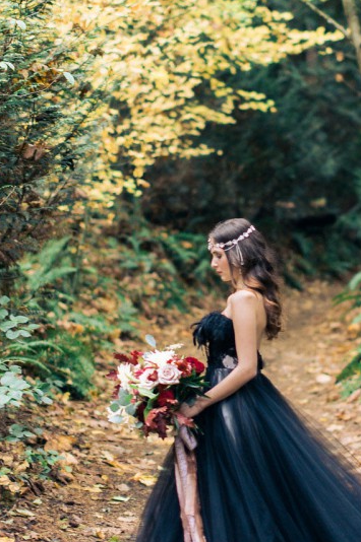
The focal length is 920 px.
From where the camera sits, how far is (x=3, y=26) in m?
5.13

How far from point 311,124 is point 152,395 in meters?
13.8

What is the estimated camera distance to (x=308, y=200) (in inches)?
708

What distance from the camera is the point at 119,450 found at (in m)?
7.57

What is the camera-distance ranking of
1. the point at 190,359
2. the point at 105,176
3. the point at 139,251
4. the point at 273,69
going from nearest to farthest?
the point at 190,359 < the point at 105,176 < the point at 139,251 < the point at 273,69

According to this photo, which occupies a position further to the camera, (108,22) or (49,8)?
(108,22)

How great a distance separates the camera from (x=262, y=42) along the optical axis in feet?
36.1

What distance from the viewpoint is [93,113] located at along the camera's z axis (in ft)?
19.9

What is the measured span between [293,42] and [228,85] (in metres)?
4.02

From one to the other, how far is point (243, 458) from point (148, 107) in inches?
225

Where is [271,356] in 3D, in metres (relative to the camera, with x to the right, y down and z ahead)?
(1.17, 1.11, 11.94)

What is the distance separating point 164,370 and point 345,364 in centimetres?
700

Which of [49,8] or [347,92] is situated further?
[347,92]

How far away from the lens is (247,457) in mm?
4273

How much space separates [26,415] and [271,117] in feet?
35.0

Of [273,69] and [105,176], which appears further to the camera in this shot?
[273,69]

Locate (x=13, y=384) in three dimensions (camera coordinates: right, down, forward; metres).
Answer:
(-0.86, 0.59, 4.91)

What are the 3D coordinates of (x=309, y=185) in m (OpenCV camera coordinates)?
(2.53, -1.68, 17.94)

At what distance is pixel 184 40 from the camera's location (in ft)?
31.5

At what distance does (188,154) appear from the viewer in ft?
36.2

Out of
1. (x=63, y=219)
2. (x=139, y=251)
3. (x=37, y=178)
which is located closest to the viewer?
(x=37, y=178)

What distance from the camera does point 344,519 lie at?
13.9ft

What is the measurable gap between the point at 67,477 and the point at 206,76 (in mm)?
5515
